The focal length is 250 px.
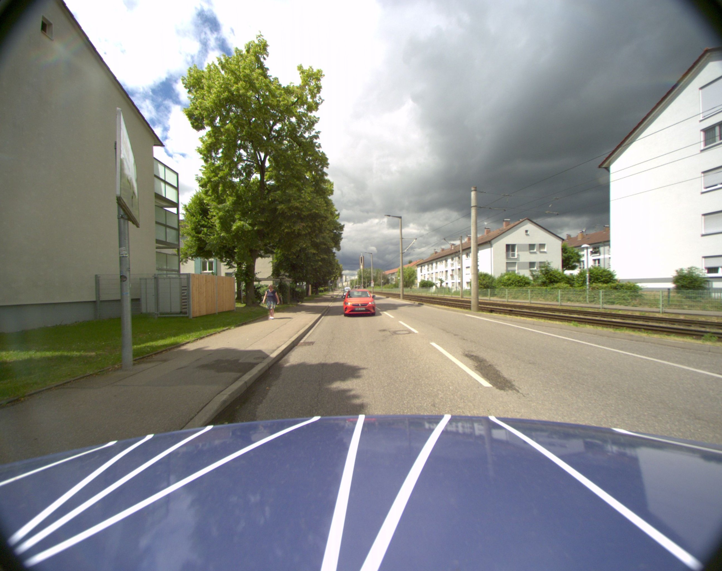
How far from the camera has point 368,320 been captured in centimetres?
1252

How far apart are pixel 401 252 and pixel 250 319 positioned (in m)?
20.4

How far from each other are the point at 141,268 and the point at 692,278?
102 feet

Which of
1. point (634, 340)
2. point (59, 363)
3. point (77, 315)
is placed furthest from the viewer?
point (77, 315)

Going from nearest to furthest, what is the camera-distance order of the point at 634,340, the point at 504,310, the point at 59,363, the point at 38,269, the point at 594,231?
1. the point at 59,363
2. the point at 634,340
3. the point at 38,269
4. the point at 504,310
5. the point at 594,231

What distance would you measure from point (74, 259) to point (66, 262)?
0.97 ft

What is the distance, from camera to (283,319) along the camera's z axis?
41.6 ft

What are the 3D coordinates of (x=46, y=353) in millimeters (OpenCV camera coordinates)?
(-7437, 1517, 5964)

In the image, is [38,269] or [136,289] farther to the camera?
[136,289]

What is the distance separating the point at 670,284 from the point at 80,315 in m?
33.9

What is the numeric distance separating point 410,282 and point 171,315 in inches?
2761

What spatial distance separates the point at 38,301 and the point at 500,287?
31.5 meters

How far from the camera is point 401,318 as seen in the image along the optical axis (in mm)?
12788

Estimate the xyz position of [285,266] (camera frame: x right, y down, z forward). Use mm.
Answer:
(-8947, -2487, 29522)

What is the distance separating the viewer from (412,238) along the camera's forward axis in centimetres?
2921

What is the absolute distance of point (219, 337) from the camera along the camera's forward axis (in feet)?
27.2

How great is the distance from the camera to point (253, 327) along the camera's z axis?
10.2 meters

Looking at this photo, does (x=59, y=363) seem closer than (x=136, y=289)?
Yes

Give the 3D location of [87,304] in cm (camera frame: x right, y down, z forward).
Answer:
(-1103, 63, 1016)

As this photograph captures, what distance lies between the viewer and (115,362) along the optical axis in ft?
16.9

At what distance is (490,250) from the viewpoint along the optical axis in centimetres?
3923

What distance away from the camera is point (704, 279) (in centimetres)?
1520

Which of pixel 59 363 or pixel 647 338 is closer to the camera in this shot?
pixel 59 363
